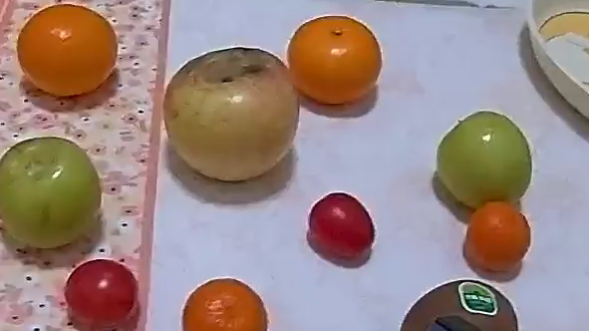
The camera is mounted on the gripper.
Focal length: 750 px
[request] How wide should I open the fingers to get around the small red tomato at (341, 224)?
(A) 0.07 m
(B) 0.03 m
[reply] B
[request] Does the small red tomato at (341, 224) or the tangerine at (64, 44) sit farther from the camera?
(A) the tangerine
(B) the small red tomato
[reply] A
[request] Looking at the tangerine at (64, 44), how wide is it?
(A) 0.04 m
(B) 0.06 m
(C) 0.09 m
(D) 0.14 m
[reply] B
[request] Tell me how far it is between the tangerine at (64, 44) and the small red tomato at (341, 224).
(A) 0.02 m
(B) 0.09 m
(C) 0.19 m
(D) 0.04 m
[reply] C
